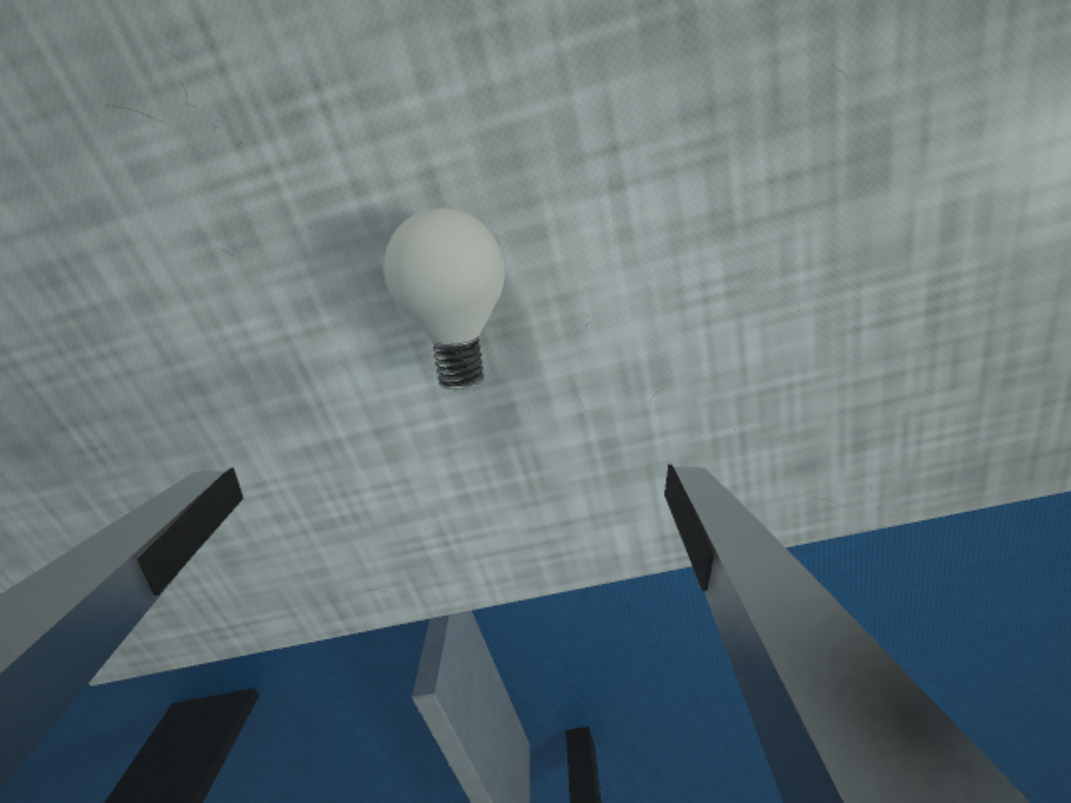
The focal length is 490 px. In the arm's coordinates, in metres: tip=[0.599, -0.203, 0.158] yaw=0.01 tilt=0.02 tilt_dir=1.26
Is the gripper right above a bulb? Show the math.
Bulb: at (447, 286)
Spot straight below the gripper: (478, 381)
Error right in the picture ≈ -0.006 m
Error up in the picture ≈ 0.037 m
Picture right, in the arm's axes = (cos(yaw), sin(yaw)) = (cos(0.01), sin(0.01)) = (1.000, 0.010)
Picture up, in the arm's axes = (-sin(yaw), cos(yaw)) = (-0.010, 1.000)
Move = error right * picture right + error up * picture up = -0.006 * (1.000, 0.010) + 0.037 * (-0.010, 1.000) = (-0.006, 0.037) m
New position = tip + move = (0.599, -0.203) + (-0.006, 0.037) = (0.593, -0.166) m
Length of the move = sqrt((-0.006)^2 + 0.037^2) = 0.037 m
Lined up (within 0.02 m)? 0.037 >= 0.02, so no
